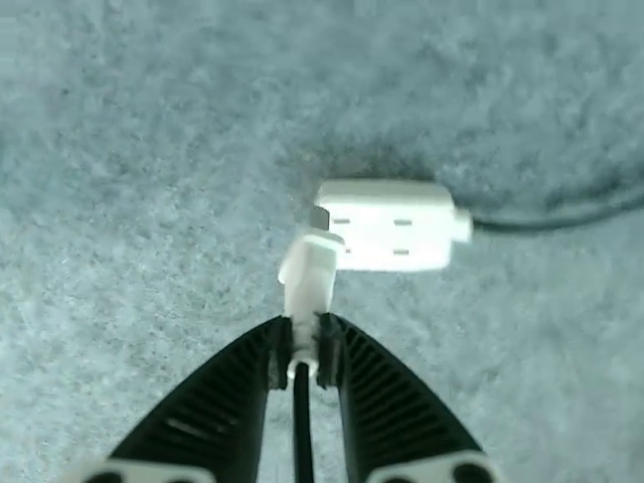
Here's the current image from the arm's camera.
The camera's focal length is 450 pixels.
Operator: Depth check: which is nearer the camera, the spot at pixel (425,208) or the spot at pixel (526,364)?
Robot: spot at pixel (425,208)
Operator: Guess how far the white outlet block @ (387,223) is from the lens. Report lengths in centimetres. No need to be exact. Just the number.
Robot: 16
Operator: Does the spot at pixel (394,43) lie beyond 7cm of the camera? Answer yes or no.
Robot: Yes.
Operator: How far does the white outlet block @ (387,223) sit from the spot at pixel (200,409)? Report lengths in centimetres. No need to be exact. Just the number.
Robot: 10
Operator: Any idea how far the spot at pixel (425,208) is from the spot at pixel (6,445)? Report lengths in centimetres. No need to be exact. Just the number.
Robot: 27
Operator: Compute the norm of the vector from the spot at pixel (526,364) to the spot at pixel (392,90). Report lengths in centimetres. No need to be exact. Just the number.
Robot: 14
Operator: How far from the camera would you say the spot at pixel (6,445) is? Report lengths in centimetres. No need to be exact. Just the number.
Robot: 25
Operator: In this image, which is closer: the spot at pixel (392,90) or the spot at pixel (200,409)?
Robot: spot at pixel (200,409)
